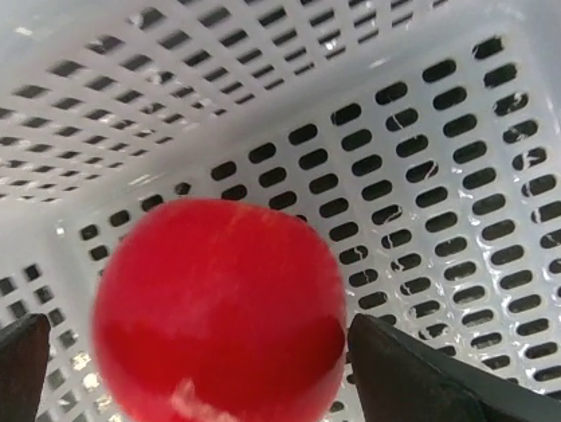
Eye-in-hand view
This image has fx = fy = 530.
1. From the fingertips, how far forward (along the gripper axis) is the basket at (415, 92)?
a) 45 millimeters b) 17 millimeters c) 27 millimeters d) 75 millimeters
d)
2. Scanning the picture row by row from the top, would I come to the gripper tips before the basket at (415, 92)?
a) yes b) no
b)
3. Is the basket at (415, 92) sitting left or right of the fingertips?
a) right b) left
a)
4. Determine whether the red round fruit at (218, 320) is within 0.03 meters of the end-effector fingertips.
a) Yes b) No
a)
